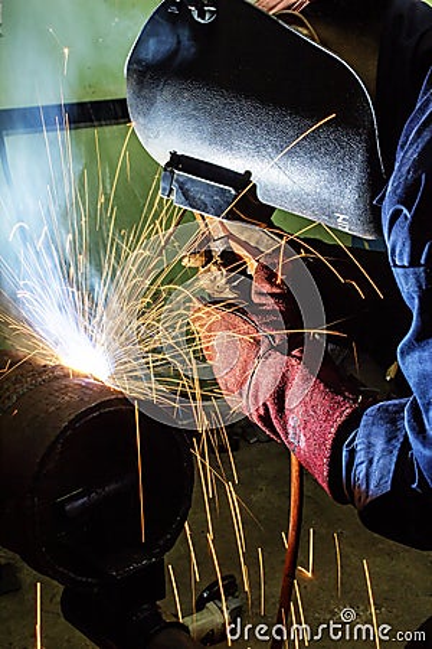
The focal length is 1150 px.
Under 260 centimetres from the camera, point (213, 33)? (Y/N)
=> Y
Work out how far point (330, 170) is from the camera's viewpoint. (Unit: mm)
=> 1129 millimetres
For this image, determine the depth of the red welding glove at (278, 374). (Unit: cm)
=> 126.6 centimetres
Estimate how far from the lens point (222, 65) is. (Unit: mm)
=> 1168 millimetres
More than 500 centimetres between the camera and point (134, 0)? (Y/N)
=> N
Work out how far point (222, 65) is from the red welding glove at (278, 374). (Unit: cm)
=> 33.8 centimetres
